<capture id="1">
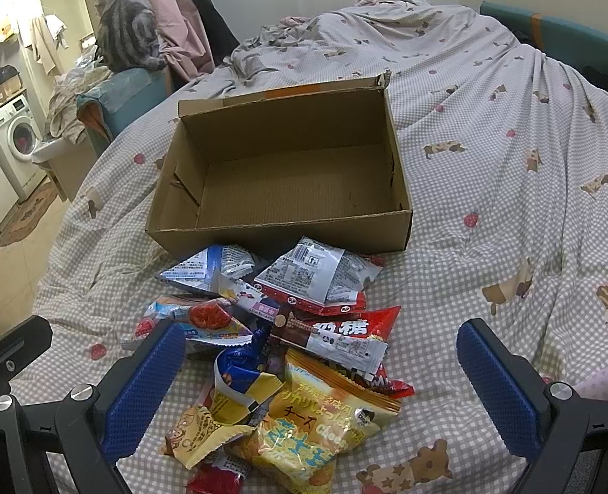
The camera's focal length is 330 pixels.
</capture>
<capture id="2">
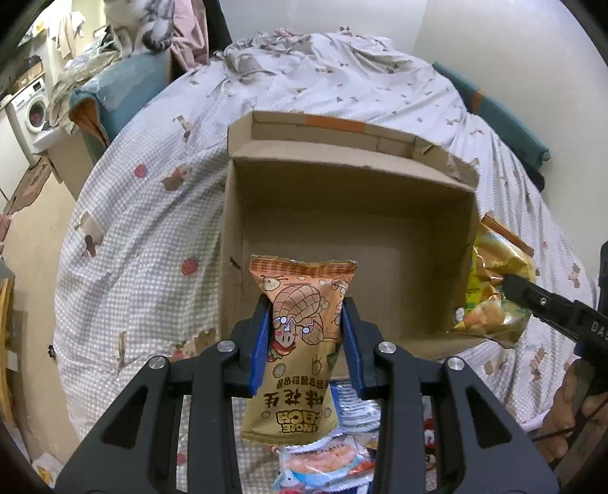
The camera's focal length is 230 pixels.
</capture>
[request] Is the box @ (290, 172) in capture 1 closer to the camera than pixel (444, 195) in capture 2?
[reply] No.
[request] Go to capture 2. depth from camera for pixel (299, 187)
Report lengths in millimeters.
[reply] 240
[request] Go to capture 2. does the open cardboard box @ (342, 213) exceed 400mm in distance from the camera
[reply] No.
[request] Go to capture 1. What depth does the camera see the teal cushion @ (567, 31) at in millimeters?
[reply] 690
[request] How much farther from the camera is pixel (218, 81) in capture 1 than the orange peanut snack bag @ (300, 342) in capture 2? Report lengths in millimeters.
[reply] 870
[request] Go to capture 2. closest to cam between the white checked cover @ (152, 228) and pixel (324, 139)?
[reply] white checked cover @ (152, 228)
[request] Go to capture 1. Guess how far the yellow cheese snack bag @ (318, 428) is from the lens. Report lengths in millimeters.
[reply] 187
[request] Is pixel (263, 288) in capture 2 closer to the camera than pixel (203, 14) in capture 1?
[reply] Yes.
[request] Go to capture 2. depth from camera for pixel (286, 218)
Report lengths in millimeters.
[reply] 287
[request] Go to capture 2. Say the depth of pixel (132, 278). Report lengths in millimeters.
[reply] 236
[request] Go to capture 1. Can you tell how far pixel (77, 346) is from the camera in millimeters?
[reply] 321
